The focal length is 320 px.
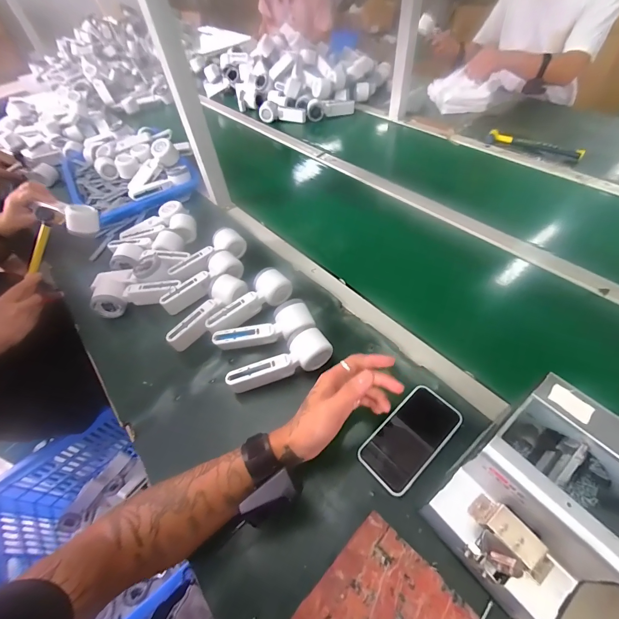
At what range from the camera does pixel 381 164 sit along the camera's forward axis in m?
1.25

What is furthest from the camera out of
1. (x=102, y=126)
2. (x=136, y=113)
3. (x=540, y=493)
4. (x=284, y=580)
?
(x=136, y=113)

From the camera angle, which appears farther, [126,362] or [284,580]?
[126,362]

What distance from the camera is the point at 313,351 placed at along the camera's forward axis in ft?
1.61

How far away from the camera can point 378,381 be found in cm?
40.6

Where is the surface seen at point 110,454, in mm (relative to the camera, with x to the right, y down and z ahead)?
(-599, 437, 955)

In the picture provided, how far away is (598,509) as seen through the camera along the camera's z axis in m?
0.33

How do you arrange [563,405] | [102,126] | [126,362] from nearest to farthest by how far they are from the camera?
[563,405], [126,362], [102,126]

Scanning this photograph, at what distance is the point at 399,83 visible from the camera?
1.01m

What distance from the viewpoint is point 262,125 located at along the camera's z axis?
1.13 metres

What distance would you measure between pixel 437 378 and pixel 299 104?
109.0cm

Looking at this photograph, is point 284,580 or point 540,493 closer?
point 540,493

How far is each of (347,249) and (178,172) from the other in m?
0.52

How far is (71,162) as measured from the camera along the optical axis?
3.158ft

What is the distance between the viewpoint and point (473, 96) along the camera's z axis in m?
1.01

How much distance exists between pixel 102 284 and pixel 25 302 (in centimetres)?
12.0

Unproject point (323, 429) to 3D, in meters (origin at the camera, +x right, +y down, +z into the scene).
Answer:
(0.016, 0.138, 0.366)

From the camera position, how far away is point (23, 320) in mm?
568

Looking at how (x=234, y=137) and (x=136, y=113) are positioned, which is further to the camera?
(x=234, y=137)

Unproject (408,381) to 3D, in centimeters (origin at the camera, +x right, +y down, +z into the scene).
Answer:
(15.3, 11.0, 48.8)

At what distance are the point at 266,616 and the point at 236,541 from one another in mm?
79

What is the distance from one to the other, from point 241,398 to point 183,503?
17.8cm

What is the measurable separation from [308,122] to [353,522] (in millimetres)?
1213
